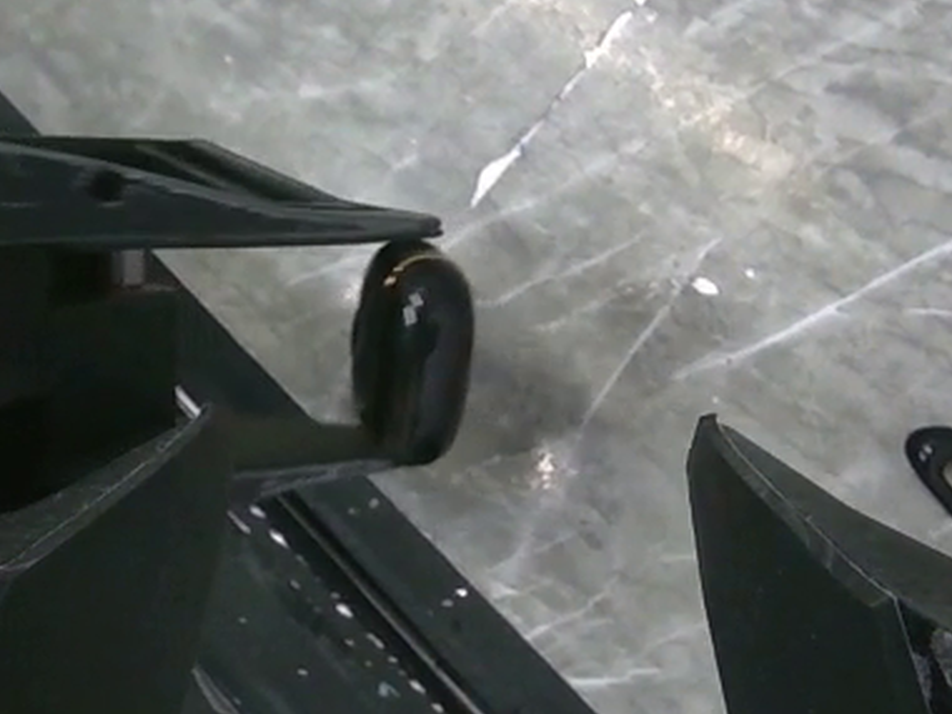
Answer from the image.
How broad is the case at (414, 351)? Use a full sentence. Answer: The width across the case at (414, 351) works out to 3.1 centimeters.
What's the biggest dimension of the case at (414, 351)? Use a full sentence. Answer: The longest measurement of the case at (414, 351) is around 5.5 centimeters.
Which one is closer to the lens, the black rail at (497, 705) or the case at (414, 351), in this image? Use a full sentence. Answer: Of the black rail at (497, 705) and the case at (414, 351), the camera is closer to the case.
